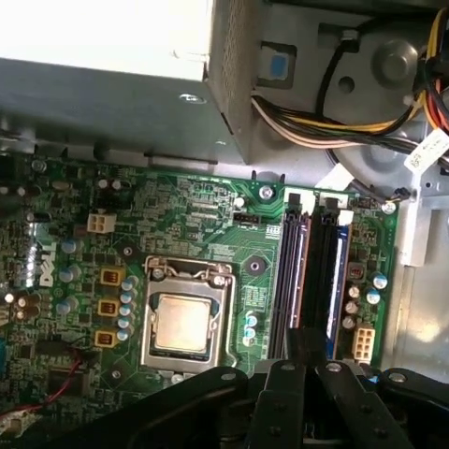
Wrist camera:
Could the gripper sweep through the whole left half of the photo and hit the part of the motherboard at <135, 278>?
yes
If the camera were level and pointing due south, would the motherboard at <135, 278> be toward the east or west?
east
